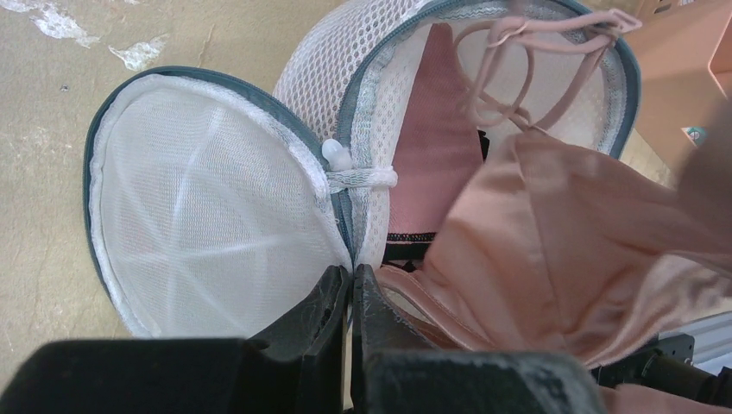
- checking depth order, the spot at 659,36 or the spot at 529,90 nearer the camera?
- the spot at 529,90
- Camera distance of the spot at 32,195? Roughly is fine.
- 19 cm
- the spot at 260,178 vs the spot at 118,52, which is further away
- the spot at 118,52
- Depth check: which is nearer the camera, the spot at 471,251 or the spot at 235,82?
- the spot at 235,82
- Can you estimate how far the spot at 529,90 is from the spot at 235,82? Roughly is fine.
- 16 cm
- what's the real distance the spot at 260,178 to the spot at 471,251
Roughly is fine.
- 14 cm
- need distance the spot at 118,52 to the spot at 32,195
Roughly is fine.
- 9 cm
